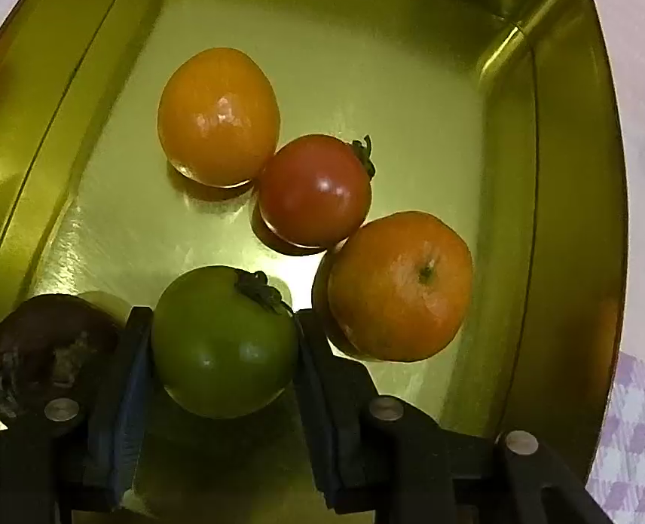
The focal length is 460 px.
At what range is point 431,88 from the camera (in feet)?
0.542

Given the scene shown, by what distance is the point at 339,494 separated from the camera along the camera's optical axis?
72 millimetres

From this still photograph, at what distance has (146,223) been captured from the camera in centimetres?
13.4

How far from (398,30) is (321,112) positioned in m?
0.053

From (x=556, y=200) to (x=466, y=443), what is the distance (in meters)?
0.107

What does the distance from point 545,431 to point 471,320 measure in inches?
1.84

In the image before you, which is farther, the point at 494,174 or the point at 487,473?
the point at 494,174

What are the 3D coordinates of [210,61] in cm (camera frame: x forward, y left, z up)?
(11.6, 2.9, 5.5)

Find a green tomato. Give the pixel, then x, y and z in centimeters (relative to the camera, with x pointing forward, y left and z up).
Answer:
(224, 343), at (9.7, 2.0, -1.8)

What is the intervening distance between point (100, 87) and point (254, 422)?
0.395 ft

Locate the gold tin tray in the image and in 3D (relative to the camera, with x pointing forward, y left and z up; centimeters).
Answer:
(567, 113), at (15.2, -9.5, 5.1)

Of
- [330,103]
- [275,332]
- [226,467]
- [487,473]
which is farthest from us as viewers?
[330,103]

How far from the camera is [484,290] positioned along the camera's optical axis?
156mm

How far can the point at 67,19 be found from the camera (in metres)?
0.112

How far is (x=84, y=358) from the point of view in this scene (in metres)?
0.103

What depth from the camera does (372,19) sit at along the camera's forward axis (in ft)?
0.543

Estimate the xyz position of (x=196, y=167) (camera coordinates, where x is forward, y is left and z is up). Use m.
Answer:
(0.120, 0.034, 0.026)

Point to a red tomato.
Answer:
[315,188]

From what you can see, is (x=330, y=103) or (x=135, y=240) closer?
(x=135, y=240)

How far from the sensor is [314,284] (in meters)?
0.143
